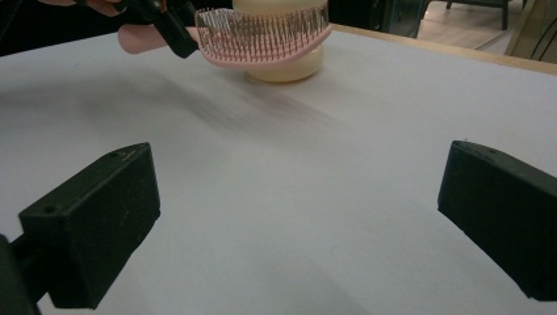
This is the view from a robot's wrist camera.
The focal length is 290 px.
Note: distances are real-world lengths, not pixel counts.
est. distance point column 331, row 201 to point column 401, row 145: 3.4 inches
point column 105, row 274 depth from viewpoint: 2.5 inches
viewer distance to point column 241, row 253: 6.3 inches
farther of point column 452, row 21 and point column 170, row 164: point column 452, row 21
Distance (point column 386, row 130, point column 452, row 21): 133.9 inches
farther item, point column 401, row 145 vs point column 331, row 201: point column 401, row 145
